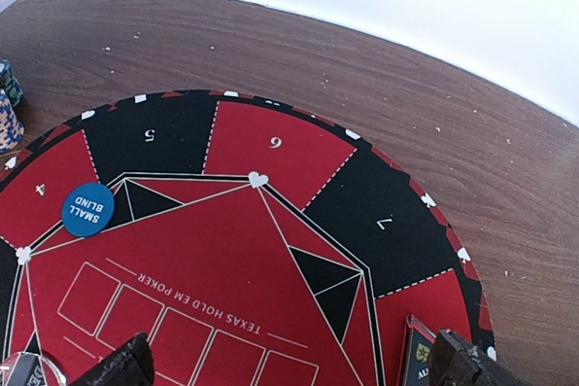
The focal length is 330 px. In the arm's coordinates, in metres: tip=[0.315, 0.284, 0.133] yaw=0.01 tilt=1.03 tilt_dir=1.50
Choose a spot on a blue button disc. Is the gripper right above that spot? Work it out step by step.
Blue button disc: pixel (88, 206)
Spot straight below the gripper: (274, 372)
Offset right in the image ≈ -0.151 m
Offset up in the image ≈ 0.111 m
Image right, in the arm's axes = (cos(yaw), sin(yaw)) = (cos(0.01), sin(0.01)) = (1.000, 0.010)
Image up, in the arm's axes = (-sin(yaw), cos(yaw)) = (-0.010, 1.000)
Move = offset right × image right + offset up × image up = -0.151 × (1.000, 0.010) + 0.111 × (-0.010, 1.000) = (-0.152, 0.109) m
New position = tip + move = (0.315, 0.284) + (-0.152, 0.109) = (0.163, 0.393) m
Distance to move = √((-0.152)² + 0.109²) = 0.187 m
Lined up (within 0.02 m)? 0.187 ≥ 0.02, so no
